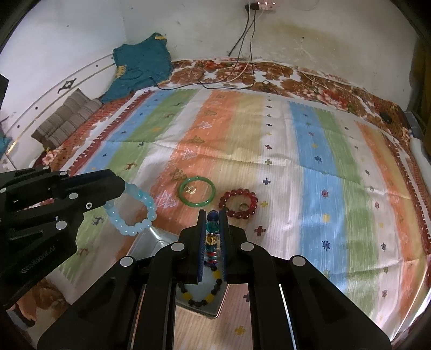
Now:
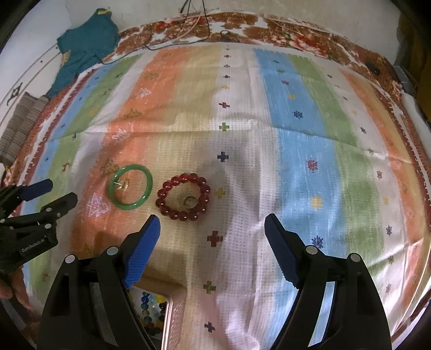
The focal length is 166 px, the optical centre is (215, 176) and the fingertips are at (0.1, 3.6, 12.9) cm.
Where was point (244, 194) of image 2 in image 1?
[279, 207]
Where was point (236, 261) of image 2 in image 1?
[273, 247]
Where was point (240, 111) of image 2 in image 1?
[279, 153]
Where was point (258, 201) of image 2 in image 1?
[288, 212]
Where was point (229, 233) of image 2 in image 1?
[269, 229]
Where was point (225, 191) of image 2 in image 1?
[267, 203]
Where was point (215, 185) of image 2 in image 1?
[261, 198]
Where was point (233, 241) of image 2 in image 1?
[272, 234]
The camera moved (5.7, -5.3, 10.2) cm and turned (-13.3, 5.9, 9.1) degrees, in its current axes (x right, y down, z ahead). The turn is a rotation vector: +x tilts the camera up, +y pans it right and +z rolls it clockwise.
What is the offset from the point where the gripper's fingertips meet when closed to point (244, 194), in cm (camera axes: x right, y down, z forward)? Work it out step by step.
In image 1: (279, 207)
Lens distortion: small
With the camera's turn undone = (279, 207) rotated by (13.3, -5.9, -9.1) degrees = (260, 159)
Shift in y = 159 - 194 = -35 px
Pixels from centre = 159 - 176 = -17 px
Depth = (focal length · move down - pixels from centre · move ahead) / shift = (166 · (-5.3) - (-17) · 10.2) / (-35) = (-879.8 - (-173.4)) / (-35) = -706.4 / (-35) = 20.2 cm
Right of the camera ≈ 3.7 cm
Down from the camera ≈ 2.3 cm
Offset = (right, down, depth) - fingertips = (3.7, 2.3, 20.2) - (0.1, 3.6, 12.9) = (3.6, -1.3, 7.3) cm
Would the fingertips close on that exact spot? no
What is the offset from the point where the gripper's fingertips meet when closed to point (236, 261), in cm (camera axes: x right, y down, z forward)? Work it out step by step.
In image 1: (273, 247)
Lens distortion: significant, but it mostly cancels in the depth
With the camera's turn undone = (273, 247) rotated by (13.3, -5.9, -9.1) degrees = (258, 196)
Shift in y = 196 - 261 = -65 px
Pixels from centre = 196 - 176 = 20 px
Depth = (focal length · move down - pixels from centre · move ahead) / shift = (166 · (-5.3) - 20 · 10.2) / (-65) = (-879.8 - 204) / (-65) = -1083.8 / (-65) = 16.7 cm
Right of the camera ≈ 2.4 cm
Down from the camera ≈ 9.6 cm
Offset = (right, down, depth) - fingertips = (2.4, 9.6, 16.7) - (0.1, 3.6, 12.9) = (2.3, 6.0, 3.8) cm
Would the fingertips close on that exact spot? no
